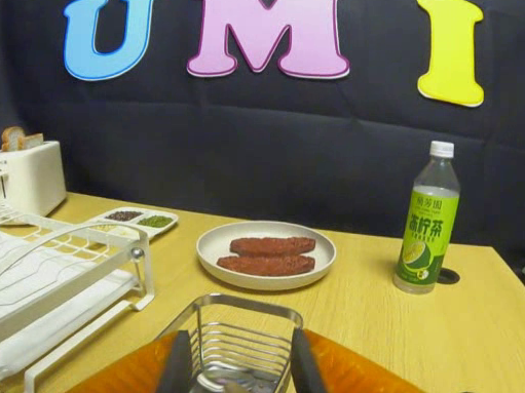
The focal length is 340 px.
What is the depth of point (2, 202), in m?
0.511
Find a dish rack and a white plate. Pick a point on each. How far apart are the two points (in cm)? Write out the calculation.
Dish rack: at (15, 280), depth ≈ 34.9 cm
White plate: at (212, 244), depth ≈ 48.3 cm
Gap in the image plane ≈ 25.1 cm
Depth gap = 48.3 − 34.9 = 13.4 cm
Straight-line distance = √(gap in the image plane² + depth gap²) = √(25.1² + 13.4²) = 28.5 cm
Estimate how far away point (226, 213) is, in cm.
71.3
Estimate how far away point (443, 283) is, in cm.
38.6
